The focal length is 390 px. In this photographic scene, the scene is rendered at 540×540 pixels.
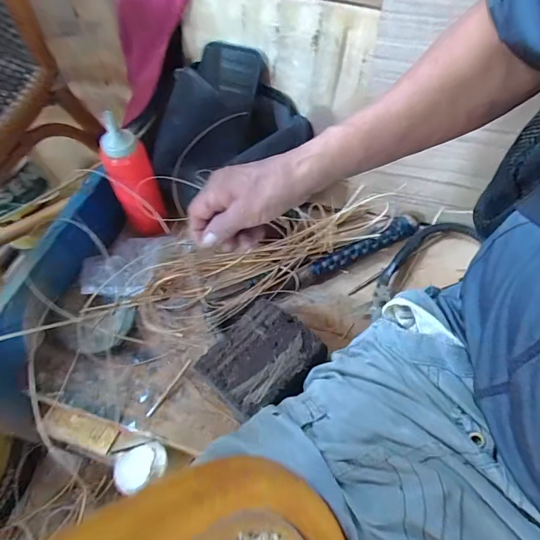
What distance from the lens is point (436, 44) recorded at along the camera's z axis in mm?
316

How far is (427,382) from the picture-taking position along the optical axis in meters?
0.301

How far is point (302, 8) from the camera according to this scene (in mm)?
482

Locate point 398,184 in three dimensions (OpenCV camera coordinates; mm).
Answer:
(175, -116, 534)

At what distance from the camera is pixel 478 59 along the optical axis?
11.78 inches

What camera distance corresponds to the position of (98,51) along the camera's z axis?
69.7cm

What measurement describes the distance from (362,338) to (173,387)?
21.2 centimetres

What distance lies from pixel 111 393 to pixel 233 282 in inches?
7.26

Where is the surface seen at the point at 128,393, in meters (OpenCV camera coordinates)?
(-0.155, 0.136, 0.432)

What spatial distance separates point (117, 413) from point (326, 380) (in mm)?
234

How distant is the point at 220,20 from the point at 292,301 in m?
0.373

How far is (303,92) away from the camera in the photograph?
1.776 ft

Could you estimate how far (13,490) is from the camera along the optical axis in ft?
2.015

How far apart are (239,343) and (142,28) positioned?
42.0cm

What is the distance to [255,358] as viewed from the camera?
402 millimetres

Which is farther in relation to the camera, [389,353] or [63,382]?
[63,382]

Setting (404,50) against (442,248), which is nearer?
(404,50)

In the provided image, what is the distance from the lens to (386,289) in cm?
47.4

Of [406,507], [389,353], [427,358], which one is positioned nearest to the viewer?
[406,507]

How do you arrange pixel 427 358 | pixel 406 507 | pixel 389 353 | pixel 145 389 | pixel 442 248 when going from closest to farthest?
1. pixel 406 507
2. pixel 427 358
3. pixel 389 353
4. pixel 145 389
5. pixel 442 248

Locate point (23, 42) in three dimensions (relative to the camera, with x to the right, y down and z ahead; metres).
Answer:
(-0.337, -0.312, 0.538)

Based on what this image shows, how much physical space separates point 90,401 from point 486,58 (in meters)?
0.490

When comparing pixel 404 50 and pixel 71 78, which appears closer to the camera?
pixel 404 50
